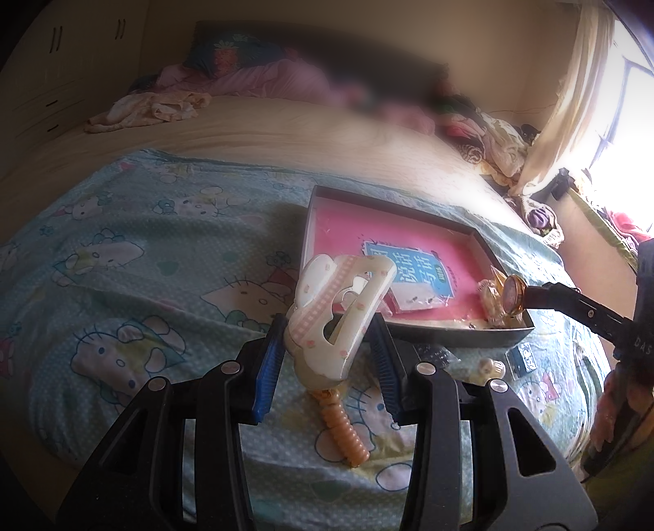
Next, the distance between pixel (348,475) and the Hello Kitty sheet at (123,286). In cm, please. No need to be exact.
~26 cm
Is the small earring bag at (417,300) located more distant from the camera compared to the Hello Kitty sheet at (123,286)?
yes
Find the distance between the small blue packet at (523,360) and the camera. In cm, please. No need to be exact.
~22 cm
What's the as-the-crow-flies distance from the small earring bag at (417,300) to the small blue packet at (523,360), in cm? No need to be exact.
~17 cm
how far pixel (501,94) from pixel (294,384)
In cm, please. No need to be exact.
~282 cm
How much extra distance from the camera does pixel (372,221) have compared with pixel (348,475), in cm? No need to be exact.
~25 cm
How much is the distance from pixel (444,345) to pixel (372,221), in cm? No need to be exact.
~22 cm
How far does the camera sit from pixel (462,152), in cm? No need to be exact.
~141 cm
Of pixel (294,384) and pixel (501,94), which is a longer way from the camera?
pixel (501,94)
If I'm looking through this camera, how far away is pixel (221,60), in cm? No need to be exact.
~87 cm
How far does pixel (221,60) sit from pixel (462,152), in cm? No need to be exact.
~156 cm
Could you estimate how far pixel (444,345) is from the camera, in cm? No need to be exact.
~23 cm
